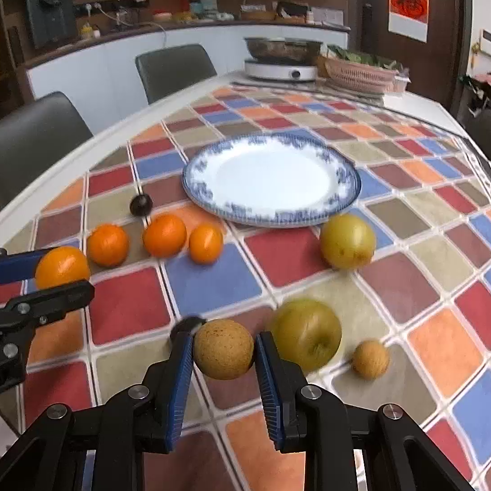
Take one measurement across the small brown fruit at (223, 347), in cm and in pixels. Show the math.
Actual span ~ 2.7 cm
Edge pixels: (221, 380), (226, 318)
Span in the image = sqrt((226 - 221)**2 + (380 - 318)**2) = 62 px
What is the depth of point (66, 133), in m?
0.72
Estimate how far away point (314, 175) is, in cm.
32.5
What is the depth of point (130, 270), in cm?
24.5
